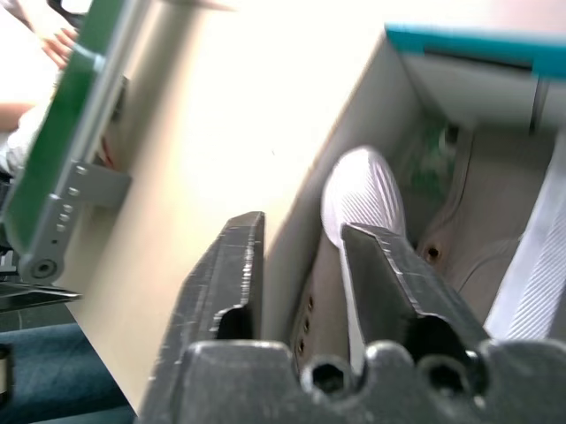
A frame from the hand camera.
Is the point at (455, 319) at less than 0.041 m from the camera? no
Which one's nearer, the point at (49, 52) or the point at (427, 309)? the point at (427, 309)
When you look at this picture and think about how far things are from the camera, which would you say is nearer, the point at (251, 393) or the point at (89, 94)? the point at (251, 393)
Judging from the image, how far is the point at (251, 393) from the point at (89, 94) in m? 0.338 m
